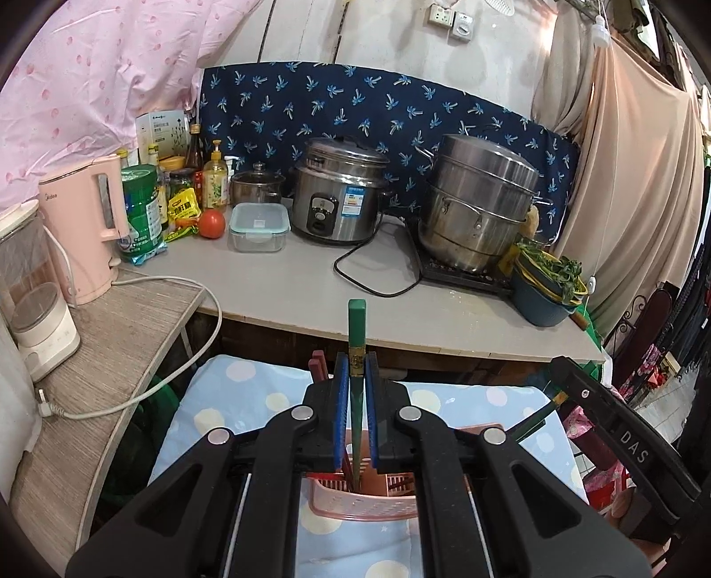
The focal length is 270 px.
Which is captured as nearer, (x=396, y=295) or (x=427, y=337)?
(x=427, y=337)

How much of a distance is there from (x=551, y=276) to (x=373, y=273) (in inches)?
17.42

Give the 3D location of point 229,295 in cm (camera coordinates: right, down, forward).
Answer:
(-24.1, 1.2, 48.0)

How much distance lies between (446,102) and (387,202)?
0.435 metres

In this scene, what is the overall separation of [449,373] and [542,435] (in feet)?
1.305

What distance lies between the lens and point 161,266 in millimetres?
500

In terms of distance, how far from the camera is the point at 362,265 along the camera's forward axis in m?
0.674

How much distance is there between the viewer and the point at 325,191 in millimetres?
624

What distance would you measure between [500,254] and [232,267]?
649 millimetres

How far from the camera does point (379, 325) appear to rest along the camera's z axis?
500 mm

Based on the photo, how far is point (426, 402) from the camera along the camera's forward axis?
41.0cm

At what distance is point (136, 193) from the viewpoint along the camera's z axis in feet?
1.304

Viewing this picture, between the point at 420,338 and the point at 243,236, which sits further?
the point at 243,236

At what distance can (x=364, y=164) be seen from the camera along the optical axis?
62.0 cm

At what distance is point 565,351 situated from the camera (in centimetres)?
54.3

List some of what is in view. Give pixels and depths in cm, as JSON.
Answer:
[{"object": "pink holder", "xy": [362, 504], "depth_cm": 18.9}]

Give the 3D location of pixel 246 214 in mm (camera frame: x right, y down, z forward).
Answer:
(-275, -185, 631)

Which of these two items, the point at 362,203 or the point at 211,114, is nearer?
the point at 362,203
